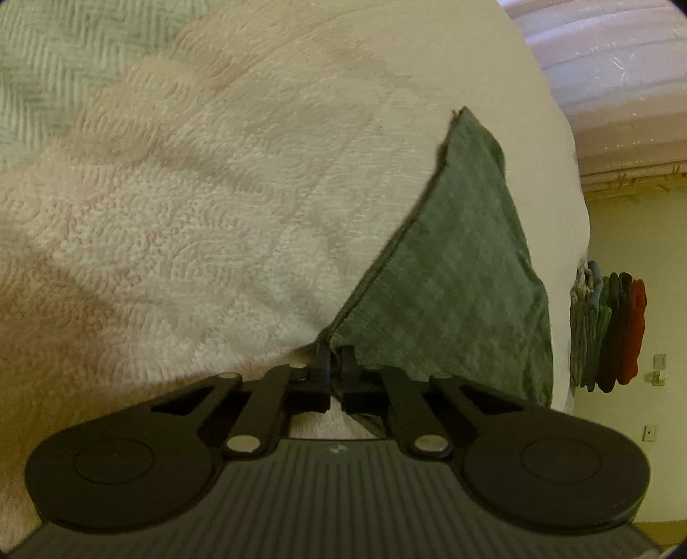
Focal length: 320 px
**Can you see whether the spot near 464,267 or the cream textured quilted bedspread near 206,224 is farther from the camera?**
the spot near 464,267

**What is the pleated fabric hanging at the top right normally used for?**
Covering a window

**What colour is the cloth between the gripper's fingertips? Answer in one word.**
Green

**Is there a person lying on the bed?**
No, nobody is lying on the bed.

